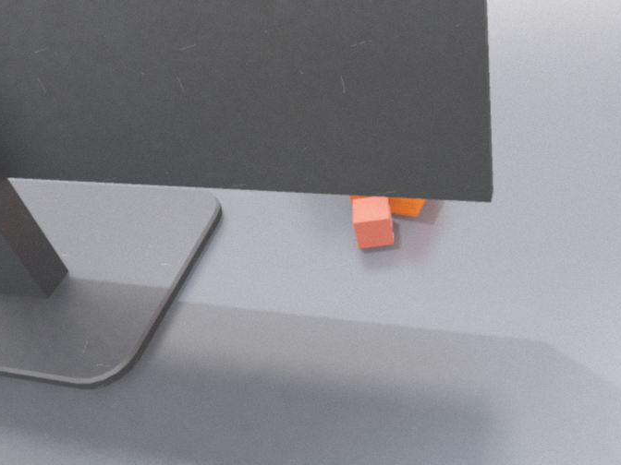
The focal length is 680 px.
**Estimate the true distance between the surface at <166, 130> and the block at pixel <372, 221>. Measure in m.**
0.142 metres

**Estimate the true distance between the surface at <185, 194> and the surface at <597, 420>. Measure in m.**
0.317 metres

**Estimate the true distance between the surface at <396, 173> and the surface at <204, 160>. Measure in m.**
0.101 metres

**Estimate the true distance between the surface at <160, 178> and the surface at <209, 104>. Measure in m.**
0.067 metres

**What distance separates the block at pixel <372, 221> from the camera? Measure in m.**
0.420 metres

